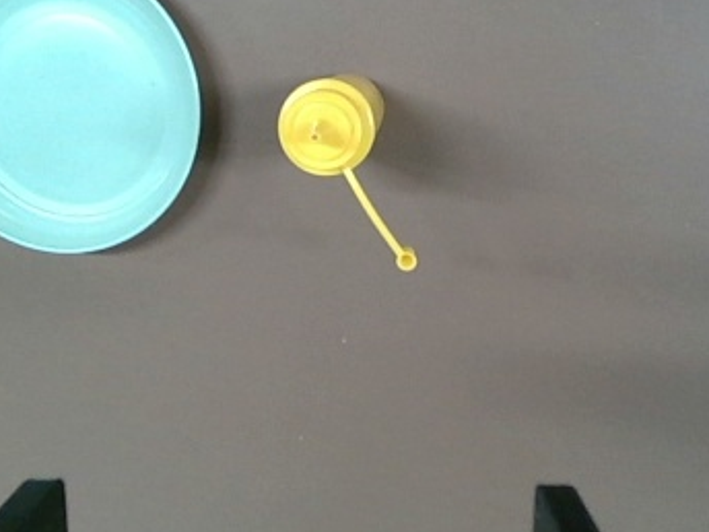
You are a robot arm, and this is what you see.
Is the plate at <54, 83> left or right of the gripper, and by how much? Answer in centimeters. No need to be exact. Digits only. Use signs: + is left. 19
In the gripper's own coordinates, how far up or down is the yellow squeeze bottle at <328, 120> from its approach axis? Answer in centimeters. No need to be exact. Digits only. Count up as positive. 8
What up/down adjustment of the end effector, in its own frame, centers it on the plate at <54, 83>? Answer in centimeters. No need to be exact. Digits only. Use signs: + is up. 10
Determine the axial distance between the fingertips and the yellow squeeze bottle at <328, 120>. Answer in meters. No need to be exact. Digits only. 0.23
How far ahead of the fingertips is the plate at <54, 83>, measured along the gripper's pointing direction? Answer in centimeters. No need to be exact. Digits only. 39
